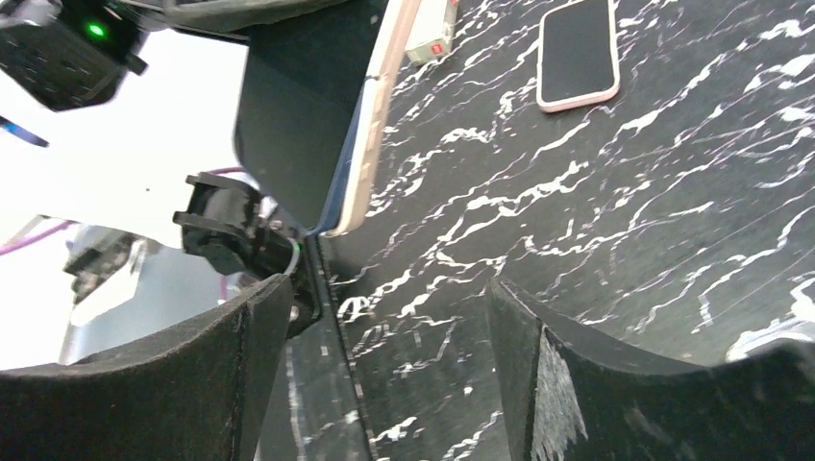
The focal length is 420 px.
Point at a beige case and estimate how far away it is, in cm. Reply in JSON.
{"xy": [397, 21], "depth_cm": 11.9}
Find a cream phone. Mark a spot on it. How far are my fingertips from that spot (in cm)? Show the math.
Where the fingertips would meet: pixel (386, 284), depth ≈ 14.9 cm
Cream phone: pixel (579, 61), depth ≈ 42.1 cm
Ahead = object depth - fingertip depth = 42.1 - 14.9 = 27.2 cm
Right of the fingertips ≈ 18.2 cm
Down from the fingertips ≈ -19.4 cm
Distance = √(ahead² + right² + down²) = √(27.2² + 18.2² + (-19.4)²) = 38.0 cm
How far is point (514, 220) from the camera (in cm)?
38.5
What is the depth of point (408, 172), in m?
0.492
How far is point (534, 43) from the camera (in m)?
0.484
